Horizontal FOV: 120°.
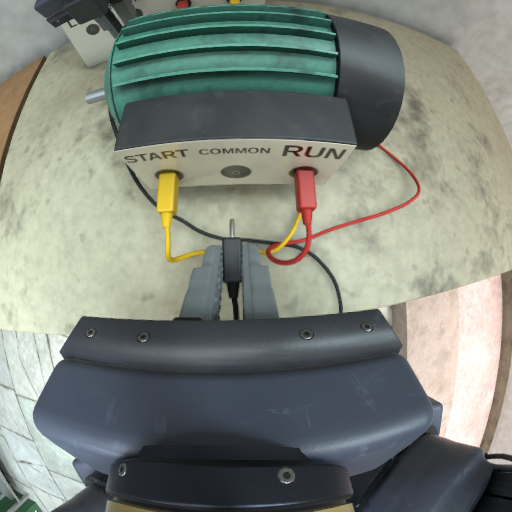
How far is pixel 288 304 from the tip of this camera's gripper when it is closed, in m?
0.099

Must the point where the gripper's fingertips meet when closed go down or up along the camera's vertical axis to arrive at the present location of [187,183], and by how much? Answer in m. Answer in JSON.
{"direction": "up", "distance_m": 0.059}

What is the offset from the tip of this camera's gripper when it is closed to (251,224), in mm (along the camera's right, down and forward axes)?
(11, -33, 80)

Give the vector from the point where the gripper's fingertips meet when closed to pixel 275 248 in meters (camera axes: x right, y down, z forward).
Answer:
(0.033, -0.008, 0.052)

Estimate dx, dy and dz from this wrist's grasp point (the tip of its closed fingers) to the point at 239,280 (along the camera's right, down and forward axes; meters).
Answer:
(0.005, 0.014, -0.008)

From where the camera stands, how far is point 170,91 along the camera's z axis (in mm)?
135

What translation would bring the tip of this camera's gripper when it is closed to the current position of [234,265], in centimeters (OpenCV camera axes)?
(0.2, 0.5, -0.8)

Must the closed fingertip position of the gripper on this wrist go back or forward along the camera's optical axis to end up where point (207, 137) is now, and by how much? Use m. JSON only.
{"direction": "back", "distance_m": 0.039}

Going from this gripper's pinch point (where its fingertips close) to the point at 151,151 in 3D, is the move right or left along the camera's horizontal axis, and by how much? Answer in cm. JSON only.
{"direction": "left", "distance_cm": 4.8}

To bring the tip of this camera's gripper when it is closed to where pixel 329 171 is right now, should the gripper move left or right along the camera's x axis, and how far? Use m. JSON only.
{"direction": "right", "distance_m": 0.070}

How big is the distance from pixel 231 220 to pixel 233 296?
51mm

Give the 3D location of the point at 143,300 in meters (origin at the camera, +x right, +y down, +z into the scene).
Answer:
(-0.115, 0.046, 0.229)

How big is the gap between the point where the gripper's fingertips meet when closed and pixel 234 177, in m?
0.063

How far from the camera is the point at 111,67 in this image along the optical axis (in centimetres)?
11.6

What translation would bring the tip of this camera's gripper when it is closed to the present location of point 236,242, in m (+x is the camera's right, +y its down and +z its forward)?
(0.003, -0.010, -0.006)

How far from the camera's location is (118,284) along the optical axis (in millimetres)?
229

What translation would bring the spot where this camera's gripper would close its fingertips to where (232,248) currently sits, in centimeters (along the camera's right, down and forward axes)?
(0.1, -0.6, -0.7)

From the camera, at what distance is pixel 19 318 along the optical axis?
0.704ft
